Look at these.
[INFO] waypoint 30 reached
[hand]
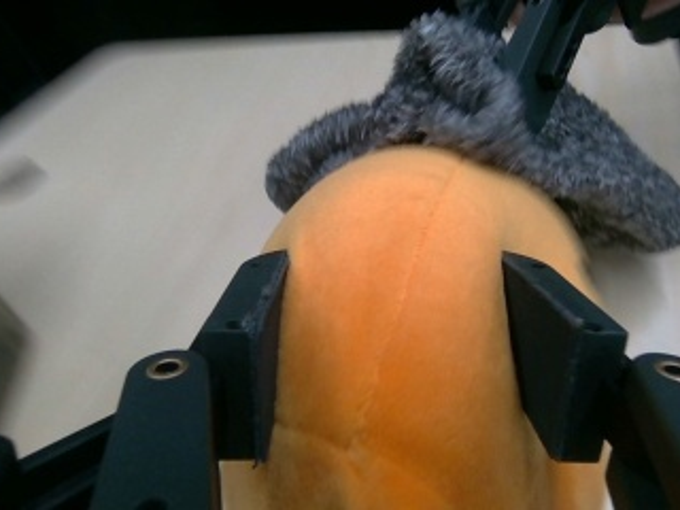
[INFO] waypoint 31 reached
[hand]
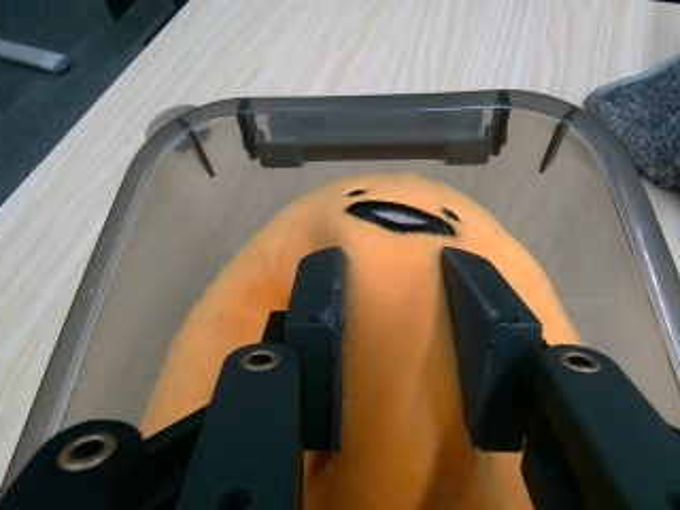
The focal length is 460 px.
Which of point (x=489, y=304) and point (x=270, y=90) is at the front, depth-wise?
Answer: point (x=489, y=304)
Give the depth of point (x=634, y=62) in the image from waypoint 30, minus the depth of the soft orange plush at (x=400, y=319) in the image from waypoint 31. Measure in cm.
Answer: 25.1 cm
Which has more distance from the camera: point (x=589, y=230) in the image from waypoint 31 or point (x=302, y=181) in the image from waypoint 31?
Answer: point (x=302, y=181) in the image from waypoint 31
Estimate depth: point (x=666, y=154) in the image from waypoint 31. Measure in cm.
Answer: 27.9 cm
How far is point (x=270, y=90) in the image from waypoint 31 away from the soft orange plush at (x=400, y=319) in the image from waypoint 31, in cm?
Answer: 31.9 cm
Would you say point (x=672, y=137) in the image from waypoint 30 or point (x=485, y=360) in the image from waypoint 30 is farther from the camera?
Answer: point (x=672, y=137) in the image from waypoint 30
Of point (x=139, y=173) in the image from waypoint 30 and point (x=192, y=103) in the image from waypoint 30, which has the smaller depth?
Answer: point (x=139, y=173) in the image from waypoint 30
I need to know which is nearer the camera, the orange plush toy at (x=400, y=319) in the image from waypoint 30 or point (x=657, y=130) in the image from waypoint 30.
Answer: the orange plush toy at (x=400, y=319) in the image from waypoint 30
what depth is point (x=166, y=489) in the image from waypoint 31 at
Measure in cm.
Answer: 6.4 cm
